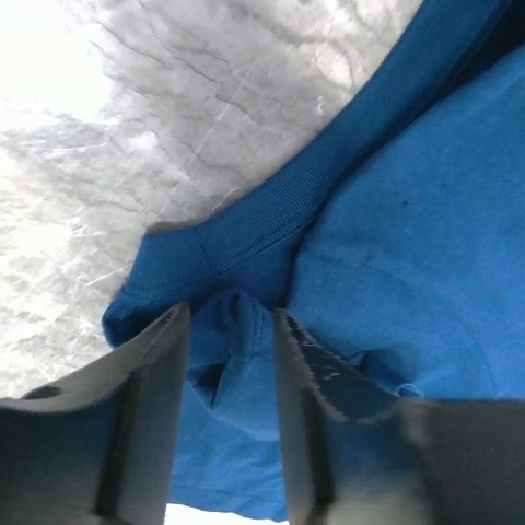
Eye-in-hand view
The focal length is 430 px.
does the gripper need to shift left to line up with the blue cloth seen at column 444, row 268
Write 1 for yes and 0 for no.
0
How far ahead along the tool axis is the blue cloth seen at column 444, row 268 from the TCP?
Around 34 millimetres forward.
